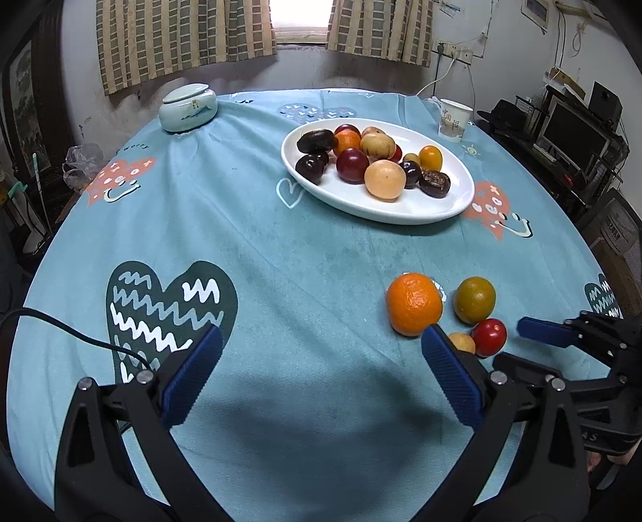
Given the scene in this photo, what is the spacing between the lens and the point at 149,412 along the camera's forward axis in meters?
0.048

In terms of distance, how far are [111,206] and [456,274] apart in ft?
1.452

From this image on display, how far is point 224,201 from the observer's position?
0.264 meters

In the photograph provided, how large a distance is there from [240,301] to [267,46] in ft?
3.482

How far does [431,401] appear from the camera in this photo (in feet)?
0.461

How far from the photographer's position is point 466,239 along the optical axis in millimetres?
244

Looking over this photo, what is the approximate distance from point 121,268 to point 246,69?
3.492ft

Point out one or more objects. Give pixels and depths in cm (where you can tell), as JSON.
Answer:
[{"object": "small yellow fruit", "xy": [464, 341], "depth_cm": 15.1}, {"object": "white oval plate", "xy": [437, 208]}, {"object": "red cherry tomato", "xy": [489, 336], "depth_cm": 14.8}, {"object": "paper cup", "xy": [453, 120], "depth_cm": 39.2}, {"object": "green-yellow tomato", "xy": [474, 299], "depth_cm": 16.5}, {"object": "pale lidded ceramic jar", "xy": [187, 107], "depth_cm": 37.9}]

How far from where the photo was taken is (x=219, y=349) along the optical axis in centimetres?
10.4

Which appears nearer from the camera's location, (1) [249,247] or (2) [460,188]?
(1) [249,247]

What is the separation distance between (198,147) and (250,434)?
0.408m

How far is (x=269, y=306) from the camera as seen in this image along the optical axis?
0.610 ft

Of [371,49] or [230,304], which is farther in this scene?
[371,49]

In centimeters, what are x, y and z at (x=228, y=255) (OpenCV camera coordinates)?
(-8.5, 0.1, 21.5)

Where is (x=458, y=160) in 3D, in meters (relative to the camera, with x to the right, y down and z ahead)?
(0.203, -0.138, 0.305)

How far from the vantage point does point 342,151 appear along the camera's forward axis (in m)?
0.273

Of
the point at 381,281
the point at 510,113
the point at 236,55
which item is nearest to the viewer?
the point at 381,281

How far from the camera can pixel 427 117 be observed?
0.503 meters
